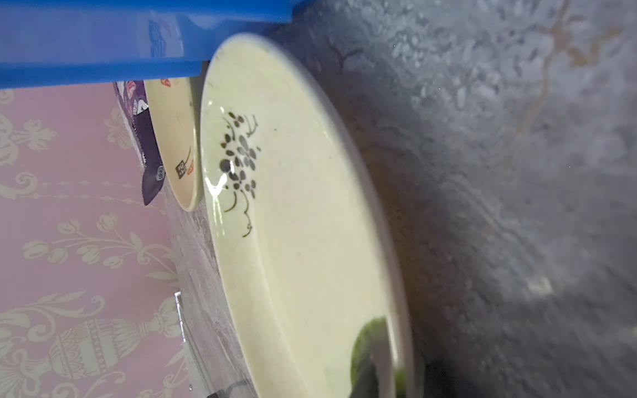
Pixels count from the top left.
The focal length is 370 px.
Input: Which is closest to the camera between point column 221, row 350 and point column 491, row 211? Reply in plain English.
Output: Point column 491, row 211, I think.
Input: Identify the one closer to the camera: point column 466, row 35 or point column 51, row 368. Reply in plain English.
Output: point column 466, row 35
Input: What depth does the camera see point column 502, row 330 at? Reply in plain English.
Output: Point column 502, row 330 sits about 2.8 inches away.
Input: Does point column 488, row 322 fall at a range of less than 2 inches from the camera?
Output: No
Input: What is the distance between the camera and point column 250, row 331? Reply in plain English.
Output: Depth: 7.6 inches.
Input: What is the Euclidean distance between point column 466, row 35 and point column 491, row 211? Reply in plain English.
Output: Just about 1.3 inches.
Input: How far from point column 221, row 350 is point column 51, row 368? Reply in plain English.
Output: That's roughly 14.0 inches.
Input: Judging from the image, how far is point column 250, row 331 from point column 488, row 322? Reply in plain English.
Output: Around 5.5 inches, point to point.
